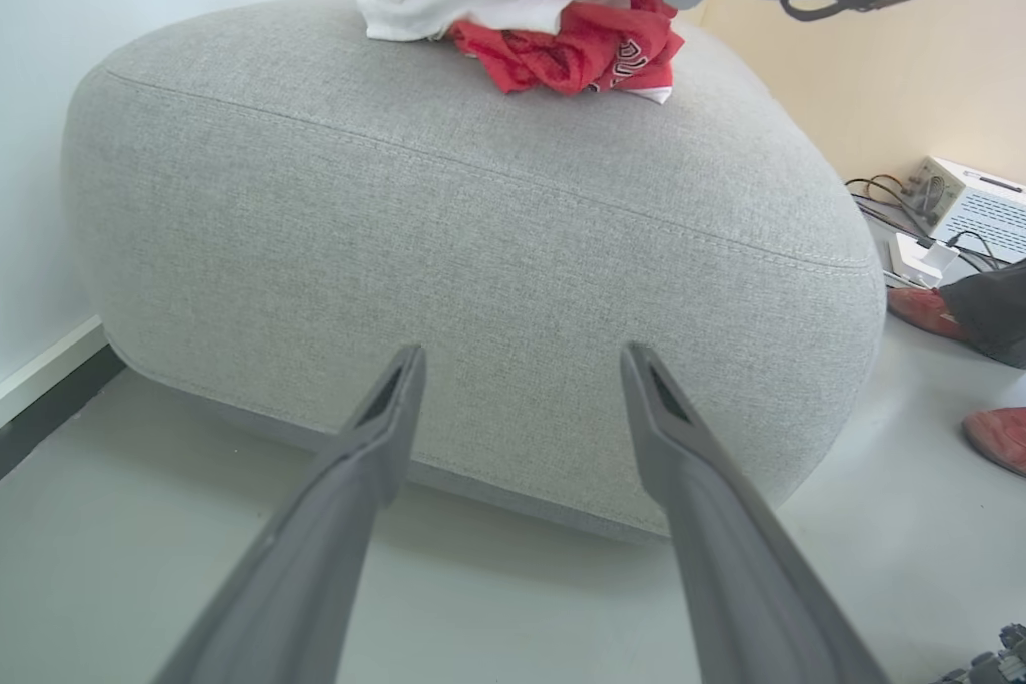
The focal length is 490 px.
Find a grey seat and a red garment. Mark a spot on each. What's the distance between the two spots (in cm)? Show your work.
Grey seat: at (337, 206), depth ≈ 26.3 cm
Red garment: at (613, 49), depth ≈ 27.6 cm
Difference across the image ≈ 17.9 cm
Depth difference = 27.6 − 26.3 = 1.3 cm
Total distance = √(difference across the image² + depth difference²) = √(17.9² + 1.3²) = 17.9 cm
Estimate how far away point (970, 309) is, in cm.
81.1
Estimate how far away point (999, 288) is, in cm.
77.3
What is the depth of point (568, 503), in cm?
34.0
